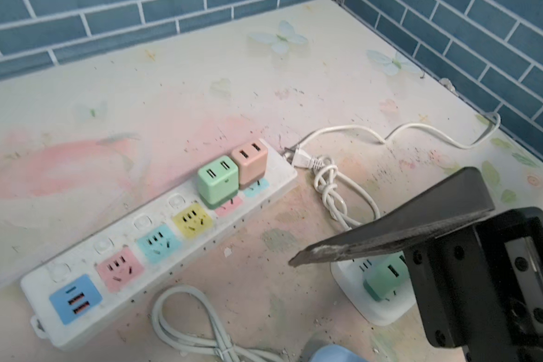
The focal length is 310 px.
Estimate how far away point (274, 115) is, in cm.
50.5
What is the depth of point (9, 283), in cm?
31.3
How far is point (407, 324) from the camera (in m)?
0.36
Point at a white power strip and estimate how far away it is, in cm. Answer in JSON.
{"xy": [80, 289], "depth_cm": 29.2}
